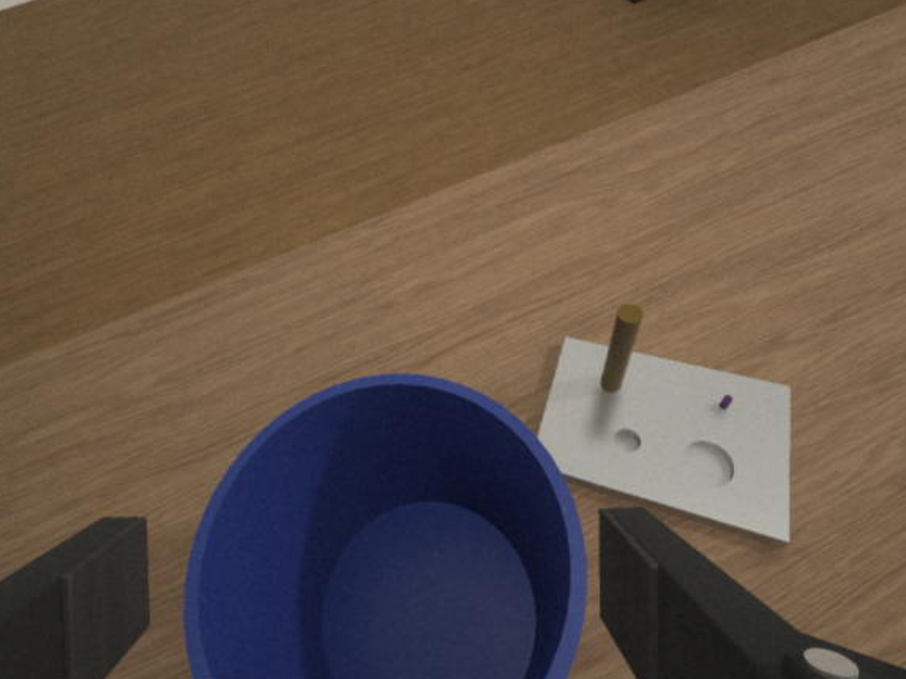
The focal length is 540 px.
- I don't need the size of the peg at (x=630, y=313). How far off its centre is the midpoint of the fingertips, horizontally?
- 6.3 inches
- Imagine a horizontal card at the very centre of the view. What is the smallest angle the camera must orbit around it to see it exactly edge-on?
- 55 degrees
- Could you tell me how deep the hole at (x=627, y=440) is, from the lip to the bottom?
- 0.3 inches
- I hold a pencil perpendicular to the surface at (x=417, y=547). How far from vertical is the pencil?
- 0 degrees
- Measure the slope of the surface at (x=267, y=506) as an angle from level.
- 88 degrees
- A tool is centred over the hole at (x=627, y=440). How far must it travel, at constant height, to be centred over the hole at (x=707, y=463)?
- 1.5 inches
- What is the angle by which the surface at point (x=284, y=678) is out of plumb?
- 4 degrees
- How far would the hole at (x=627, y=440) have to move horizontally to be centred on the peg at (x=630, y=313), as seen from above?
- 1.4 inches
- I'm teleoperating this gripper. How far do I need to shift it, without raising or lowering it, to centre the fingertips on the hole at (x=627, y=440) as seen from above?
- 5.3 inches
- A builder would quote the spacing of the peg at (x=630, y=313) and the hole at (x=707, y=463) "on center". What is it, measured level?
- 2.4 inches
